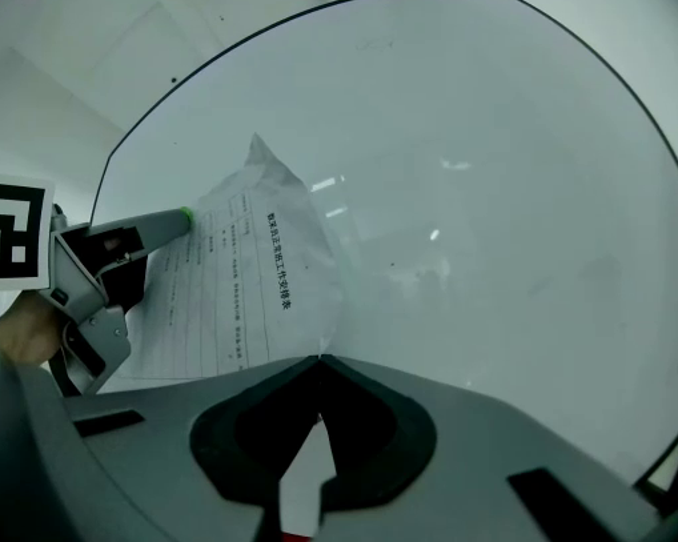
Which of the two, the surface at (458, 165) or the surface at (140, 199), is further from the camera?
The surface at (140, 199), I'd say.
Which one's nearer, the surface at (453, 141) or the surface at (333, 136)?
The closer one is the surface at (453, 141).
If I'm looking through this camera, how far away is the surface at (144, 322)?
It's 0.17 m away.
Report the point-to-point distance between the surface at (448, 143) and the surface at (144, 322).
It comes to 0.35 m.
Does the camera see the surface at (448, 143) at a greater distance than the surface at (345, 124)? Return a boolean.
false
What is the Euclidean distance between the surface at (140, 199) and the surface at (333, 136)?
Roughly 0.32 m in a straight line.
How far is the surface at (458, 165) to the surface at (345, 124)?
0.10 m
